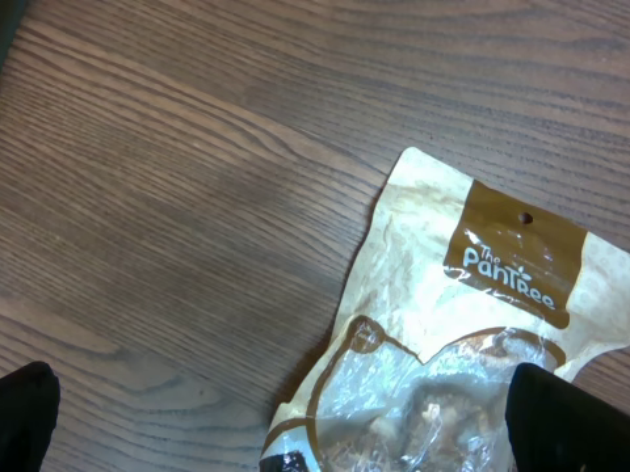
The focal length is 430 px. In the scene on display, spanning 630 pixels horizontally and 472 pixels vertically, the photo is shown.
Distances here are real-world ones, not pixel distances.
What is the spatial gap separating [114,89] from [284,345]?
18.7cm

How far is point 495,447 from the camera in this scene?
22.7cm

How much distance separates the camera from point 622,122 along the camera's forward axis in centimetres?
26.1

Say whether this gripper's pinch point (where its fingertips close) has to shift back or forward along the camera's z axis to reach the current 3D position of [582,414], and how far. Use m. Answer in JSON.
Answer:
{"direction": "back", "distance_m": 0.019}

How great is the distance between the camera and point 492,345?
0.765 ft

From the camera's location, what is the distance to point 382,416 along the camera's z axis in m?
0.241

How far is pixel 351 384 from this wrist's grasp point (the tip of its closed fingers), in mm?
154

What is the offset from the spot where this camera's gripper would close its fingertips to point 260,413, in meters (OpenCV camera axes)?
(-0.023, 0.072, 0.156)

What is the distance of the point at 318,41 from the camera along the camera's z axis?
25.6 centimetres

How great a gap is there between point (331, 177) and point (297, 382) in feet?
0.403

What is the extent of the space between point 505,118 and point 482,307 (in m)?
0.113

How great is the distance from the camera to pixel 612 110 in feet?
0.857

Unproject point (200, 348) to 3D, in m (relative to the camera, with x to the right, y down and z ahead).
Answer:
(-0.069, 0.067, 0.250)

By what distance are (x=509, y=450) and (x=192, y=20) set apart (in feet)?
0.871

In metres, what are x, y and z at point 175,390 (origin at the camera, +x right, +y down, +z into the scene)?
(-0.084, 0.093, 0.249)

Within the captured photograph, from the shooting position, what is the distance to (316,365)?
236 mm

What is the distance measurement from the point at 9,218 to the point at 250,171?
153mm

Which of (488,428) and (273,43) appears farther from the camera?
(273,43)

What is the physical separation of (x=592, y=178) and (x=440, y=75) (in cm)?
10.6

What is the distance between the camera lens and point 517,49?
0.853 feet

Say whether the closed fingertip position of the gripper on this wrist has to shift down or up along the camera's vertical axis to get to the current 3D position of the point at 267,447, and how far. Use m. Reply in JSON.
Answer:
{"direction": "down", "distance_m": 0.080}

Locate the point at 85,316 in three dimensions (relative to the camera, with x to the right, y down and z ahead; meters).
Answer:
(-0.140, 0.050, 0.248)

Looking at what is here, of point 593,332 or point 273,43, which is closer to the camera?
point 593,332

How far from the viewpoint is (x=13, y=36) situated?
0.247 m
